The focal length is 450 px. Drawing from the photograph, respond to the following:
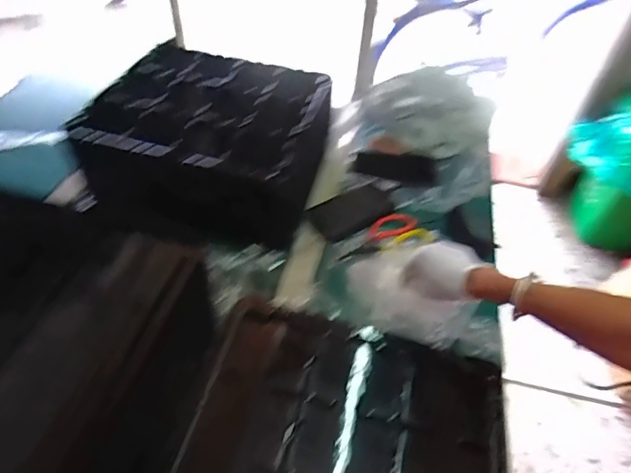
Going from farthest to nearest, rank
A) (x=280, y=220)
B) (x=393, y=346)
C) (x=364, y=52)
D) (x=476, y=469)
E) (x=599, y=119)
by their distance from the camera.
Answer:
(x=599, y=119)
(x=364, y=52)
(x=280, y=220)
(x=393, y=346)
(x=476, y=469)

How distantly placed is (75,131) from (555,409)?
144.8 cm

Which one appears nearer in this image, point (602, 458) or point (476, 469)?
point (476, 469)

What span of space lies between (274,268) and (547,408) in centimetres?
111.3

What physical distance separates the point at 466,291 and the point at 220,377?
0.305 meters

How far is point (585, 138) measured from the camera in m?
1.672

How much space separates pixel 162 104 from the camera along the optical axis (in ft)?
2.418

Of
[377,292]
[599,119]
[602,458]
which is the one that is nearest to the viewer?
[377,292]

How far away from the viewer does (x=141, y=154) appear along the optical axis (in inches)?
26.68

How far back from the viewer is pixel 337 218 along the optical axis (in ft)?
2.541

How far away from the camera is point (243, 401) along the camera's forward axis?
50.4 centimetres

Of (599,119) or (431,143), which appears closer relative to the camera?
(431,143)

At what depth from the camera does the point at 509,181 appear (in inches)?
81.88

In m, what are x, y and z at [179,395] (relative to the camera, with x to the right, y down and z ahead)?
(-0.167, 0.195, 0.555)

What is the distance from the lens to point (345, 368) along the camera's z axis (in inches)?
21.15

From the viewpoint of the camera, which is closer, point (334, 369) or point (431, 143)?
point (334, 369)

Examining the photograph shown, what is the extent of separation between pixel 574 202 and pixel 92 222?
1.936 m

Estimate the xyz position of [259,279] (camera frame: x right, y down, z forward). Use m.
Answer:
(-0.084, 0.065, 0.686)

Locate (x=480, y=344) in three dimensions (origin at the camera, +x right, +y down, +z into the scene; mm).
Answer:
(238, 155, 651)

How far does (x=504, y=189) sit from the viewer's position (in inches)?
80.30

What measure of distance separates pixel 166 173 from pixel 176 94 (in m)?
0.167

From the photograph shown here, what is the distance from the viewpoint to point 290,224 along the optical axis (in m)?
0.737

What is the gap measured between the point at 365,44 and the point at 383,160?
229 mm
